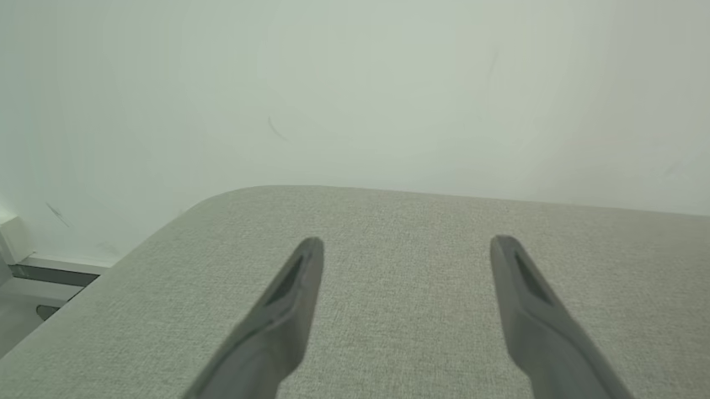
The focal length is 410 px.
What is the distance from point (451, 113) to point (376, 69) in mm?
119

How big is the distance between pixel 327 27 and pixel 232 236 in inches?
13.06

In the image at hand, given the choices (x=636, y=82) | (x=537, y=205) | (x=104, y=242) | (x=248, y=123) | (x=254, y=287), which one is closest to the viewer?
(x=254, y=287)

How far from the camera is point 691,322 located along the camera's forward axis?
240 mm

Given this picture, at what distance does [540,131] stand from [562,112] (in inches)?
1.46

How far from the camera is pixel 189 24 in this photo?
629mm

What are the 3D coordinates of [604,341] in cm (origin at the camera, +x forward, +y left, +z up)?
(23.3, -15.5, -8.8)

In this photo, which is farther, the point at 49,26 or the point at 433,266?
the point at 49,26

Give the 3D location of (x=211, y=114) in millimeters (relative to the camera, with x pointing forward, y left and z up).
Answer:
(673, 216, 129)

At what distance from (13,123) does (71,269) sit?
28.2 centimetres

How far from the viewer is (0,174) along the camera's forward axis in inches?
32.61

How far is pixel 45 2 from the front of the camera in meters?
0.67

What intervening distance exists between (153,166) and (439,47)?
50.3 cm

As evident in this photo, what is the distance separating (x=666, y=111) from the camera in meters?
0.51

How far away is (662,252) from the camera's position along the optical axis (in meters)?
0.32

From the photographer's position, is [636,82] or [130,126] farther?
[130,126]

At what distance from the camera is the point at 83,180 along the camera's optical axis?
0.78 metres

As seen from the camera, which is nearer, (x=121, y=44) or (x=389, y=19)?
(x=389, y=19)

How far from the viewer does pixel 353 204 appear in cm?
44.0

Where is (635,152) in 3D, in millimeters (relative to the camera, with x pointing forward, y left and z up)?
(538, -390, 67)

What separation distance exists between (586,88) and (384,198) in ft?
1.04

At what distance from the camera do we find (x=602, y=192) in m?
0.57

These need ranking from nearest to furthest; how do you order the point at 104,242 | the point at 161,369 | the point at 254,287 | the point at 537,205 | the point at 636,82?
the point at 161,369 < the point at 254,287 < the point at 537,205 < the point at 636,82 < the point at 104,242
